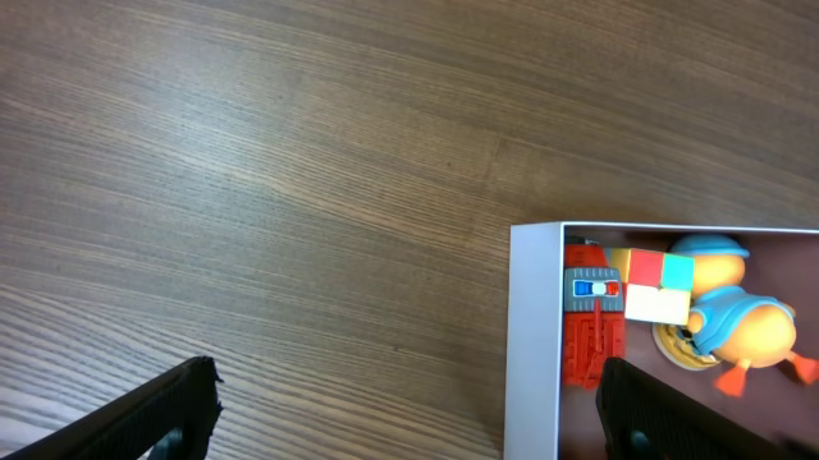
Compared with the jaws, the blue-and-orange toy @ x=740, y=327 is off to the right.
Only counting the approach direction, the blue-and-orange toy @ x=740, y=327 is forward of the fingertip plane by 152 mm.
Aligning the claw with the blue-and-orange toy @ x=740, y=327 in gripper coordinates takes 224 mm to the right and 110 mm down.
